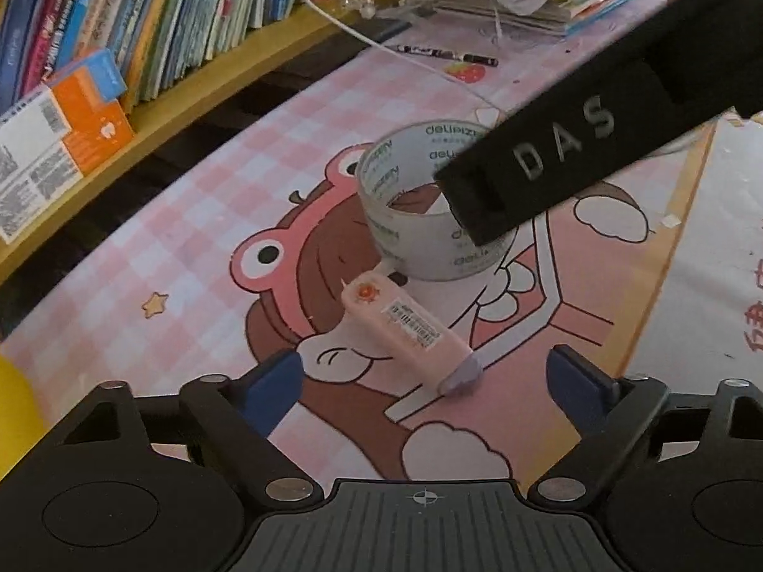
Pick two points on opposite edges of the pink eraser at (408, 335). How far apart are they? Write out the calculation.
Physical size: about 2.4 cm
Endpoints: (393, 353), (429, 313)
Size in the image = sqrt((429 - 393)^2 + (353 - 313)^2) = 54 px
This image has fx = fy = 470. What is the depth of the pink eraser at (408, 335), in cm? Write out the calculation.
Distance from the camera = focal length * physical size / size in the image = 470 * 2.4 / 54 = 20.9 cm
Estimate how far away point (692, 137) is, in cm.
29.3
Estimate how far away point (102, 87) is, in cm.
28.2
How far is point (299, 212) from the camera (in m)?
0.288
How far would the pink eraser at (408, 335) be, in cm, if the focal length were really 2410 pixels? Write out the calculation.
Distance from the camera = focal length * physical size / size in the image = 2410 * 2.4 / 54 = 107.1 cm
